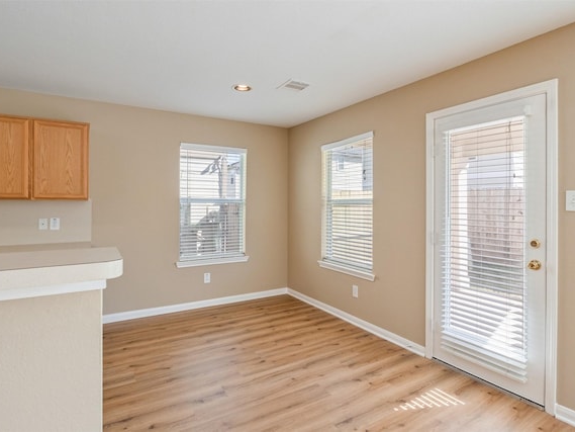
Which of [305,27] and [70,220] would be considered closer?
[305,27]

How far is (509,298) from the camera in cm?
236

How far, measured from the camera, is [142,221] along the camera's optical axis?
4028 mm

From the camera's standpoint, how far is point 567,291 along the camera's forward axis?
2095 millimetres

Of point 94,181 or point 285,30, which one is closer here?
point 285,30

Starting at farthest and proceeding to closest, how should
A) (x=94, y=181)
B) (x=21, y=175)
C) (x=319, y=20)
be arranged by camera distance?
(x=94, y=181) → (x=21, y=175) → (x=319, y=20)

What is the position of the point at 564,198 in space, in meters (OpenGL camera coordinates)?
(1.74, 0.11, -2.10)

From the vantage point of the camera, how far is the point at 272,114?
4.29 metres

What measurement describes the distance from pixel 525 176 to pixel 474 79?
87 centimetres

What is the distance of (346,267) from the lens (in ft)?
13.0

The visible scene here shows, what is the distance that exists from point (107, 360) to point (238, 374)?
1.19 m

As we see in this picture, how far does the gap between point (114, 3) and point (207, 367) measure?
263cm

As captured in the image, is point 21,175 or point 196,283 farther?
point 196,283

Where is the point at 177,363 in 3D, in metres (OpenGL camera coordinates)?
(-0.93, -1.25, -2.89)

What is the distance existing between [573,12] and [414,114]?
126cm

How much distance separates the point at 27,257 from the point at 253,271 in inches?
147

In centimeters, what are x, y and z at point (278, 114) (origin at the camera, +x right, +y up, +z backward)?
(-11, 128, -428)

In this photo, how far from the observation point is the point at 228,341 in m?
3.34

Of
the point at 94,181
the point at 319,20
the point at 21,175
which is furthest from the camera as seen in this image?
the point at 94,181

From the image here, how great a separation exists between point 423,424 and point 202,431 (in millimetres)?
1352

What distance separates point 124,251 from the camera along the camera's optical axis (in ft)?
12.9

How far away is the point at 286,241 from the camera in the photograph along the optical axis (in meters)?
5.11

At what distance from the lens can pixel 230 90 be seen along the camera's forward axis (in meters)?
3.37
